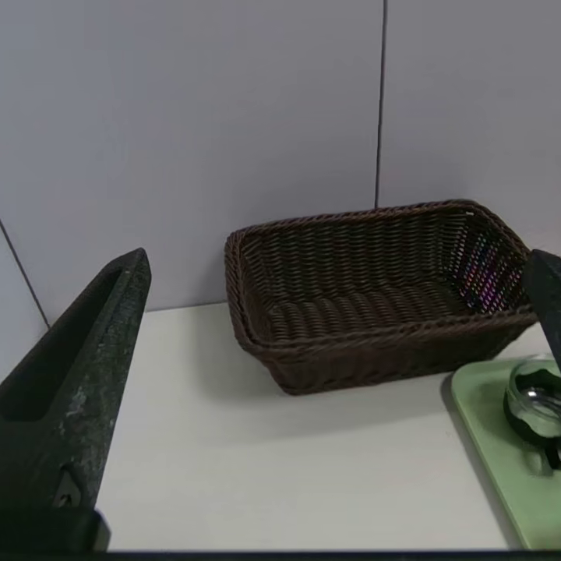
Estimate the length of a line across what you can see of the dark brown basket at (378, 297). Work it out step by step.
Actual size ≈ 18.7 cm
Edges: (369, 210), (392, 379)
Apparent size = √((392 − 369)² + (379 − 210)²) = 171 px
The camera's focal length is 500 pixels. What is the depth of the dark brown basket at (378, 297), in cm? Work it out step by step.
Depth = focal length × actual size / apparent size = 500 × 18.7 / 171 = 54.7 cm
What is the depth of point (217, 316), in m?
0.599
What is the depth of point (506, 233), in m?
0.526
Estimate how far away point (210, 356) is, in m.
0.549
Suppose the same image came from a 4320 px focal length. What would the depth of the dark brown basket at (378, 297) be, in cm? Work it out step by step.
Depth = focal length × actual size / apparent size = 4320 × 18.7 / 171 = 472.4 cm
